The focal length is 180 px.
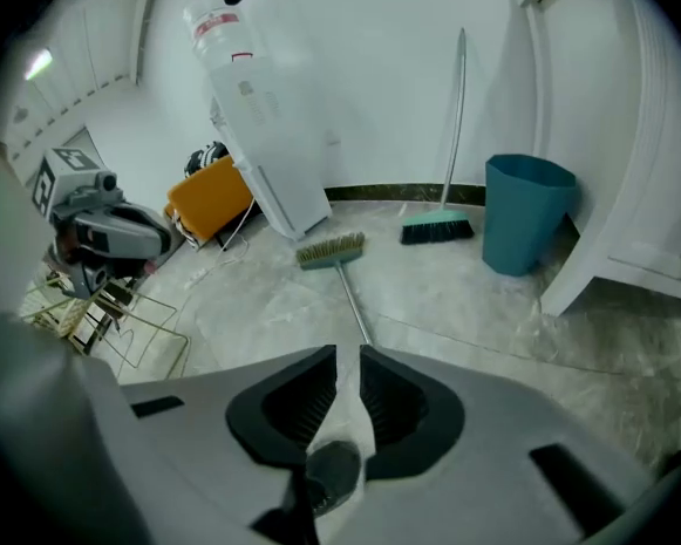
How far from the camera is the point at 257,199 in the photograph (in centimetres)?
86.6

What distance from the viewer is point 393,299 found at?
492 millimetres

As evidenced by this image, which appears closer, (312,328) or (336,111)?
(312,328)

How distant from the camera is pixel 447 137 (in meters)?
0.501

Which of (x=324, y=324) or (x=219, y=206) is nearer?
(x=324, y=324)

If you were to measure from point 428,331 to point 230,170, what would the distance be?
4.716ft

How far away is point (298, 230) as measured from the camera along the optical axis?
867 mm

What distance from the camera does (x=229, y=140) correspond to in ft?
1.925

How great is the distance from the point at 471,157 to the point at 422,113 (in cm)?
25.7

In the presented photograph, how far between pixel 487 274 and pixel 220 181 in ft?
4.928

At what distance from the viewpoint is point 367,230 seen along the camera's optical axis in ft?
2.498

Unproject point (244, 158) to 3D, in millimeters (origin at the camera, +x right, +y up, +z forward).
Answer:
(-396, 455, 586)

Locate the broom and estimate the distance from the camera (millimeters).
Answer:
(329,250), 694 millimeters

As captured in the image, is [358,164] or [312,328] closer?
[312,328]

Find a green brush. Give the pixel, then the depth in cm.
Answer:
(438, 230), 55.3 cm

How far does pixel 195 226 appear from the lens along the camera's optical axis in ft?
3.128

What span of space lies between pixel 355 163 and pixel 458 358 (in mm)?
912

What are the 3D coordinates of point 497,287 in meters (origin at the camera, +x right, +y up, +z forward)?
(0.432, -0.050, 0.392)

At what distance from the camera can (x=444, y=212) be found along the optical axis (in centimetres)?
52.5
